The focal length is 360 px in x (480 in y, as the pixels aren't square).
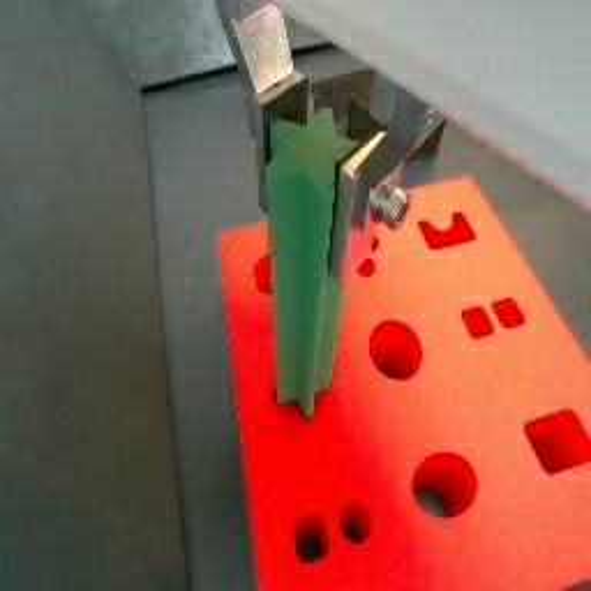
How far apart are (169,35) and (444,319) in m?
0.456

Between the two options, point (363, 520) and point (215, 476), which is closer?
point (363, 520)

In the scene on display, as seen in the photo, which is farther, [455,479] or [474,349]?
[474,349]

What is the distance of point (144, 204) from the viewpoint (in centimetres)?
36.9

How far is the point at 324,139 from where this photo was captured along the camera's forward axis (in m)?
0.133

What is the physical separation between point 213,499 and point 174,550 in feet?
0.112

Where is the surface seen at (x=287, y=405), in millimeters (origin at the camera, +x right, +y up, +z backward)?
(-1, -50, -226)

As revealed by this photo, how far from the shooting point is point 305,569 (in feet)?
0.603

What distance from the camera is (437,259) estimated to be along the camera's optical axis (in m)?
0.278

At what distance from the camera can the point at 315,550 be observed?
22.2 centimetres

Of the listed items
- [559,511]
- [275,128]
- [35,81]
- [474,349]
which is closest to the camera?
[275,128]

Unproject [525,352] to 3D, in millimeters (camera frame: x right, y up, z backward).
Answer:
(158, -27, -239)

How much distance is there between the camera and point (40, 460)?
0.190m

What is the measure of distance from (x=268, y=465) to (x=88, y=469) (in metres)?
0.104

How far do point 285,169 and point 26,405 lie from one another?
17.8 cm

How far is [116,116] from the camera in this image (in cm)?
40.9

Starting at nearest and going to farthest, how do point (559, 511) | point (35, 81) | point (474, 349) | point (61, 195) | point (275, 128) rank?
point (275, 128), point (559, 511), point (474, 349), point (61, 195), point (35, 81)

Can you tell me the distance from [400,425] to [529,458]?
0.074m

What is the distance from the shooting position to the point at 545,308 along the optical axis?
0.255 metres

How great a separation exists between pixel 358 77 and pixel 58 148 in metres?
0.332

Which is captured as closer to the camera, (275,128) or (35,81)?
(275,128)

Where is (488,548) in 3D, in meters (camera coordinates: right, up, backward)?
(0.104, -0.098, -0.186)

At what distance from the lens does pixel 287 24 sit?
0.519 meters
